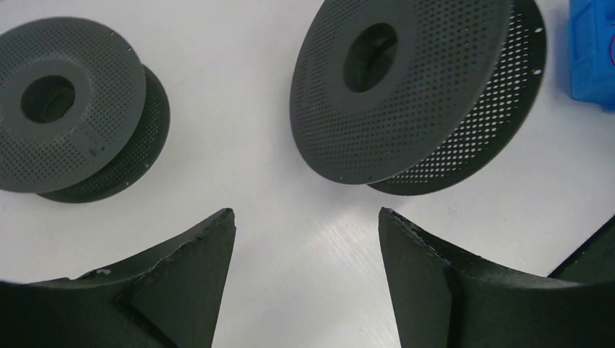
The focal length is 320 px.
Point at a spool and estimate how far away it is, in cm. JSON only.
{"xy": [417, 79], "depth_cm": 20.7}
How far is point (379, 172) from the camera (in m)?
0.222
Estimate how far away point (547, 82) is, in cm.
40.5
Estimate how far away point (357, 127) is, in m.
0.244
